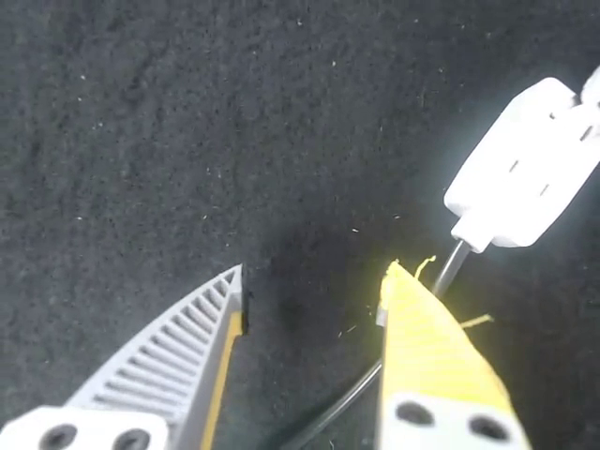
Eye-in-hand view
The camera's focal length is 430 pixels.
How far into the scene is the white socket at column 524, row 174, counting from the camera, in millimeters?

131 mm

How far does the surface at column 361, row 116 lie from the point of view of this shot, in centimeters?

15.0 cm

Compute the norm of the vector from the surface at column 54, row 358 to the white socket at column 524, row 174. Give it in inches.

6.4 in

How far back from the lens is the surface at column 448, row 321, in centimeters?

9.7 cm

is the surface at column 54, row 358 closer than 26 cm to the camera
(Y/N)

Y

